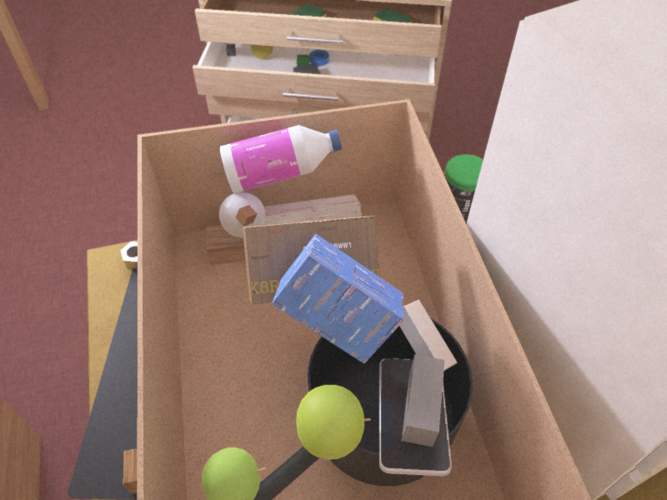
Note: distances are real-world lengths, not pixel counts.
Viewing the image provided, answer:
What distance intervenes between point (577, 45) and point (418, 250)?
0.491 metres

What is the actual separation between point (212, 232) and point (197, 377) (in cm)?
24.0

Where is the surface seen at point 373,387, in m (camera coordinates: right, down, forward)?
(0.055, 0.192, 0.833)

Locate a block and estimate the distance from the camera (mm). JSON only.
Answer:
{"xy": [423, 401], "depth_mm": 649}

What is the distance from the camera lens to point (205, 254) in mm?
986

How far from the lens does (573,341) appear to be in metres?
0.632

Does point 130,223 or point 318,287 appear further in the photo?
point 130,223

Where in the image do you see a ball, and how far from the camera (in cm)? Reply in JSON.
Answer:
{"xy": [233, 210], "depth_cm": 84.4}

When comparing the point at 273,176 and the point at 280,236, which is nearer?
the point at 280,236

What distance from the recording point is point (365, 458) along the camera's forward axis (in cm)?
68.3

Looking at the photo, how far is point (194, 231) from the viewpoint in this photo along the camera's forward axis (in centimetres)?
101.4

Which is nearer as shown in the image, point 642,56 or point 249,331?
point 642,56

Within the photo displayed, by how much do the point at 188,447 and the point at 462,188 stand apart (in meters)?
0.538

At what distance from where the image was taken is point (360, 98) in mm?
1671

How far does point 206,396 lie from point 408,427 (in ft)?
1.067

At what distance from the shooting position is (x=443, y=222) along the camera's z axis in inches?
31.88

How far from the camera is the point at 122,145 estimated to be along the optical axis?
2120 millimetres

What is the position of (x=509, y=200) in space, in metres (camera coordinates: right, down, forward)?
(0.190, -0.054, 0.643)

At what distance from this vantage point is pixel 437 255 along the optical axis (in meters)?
0.861
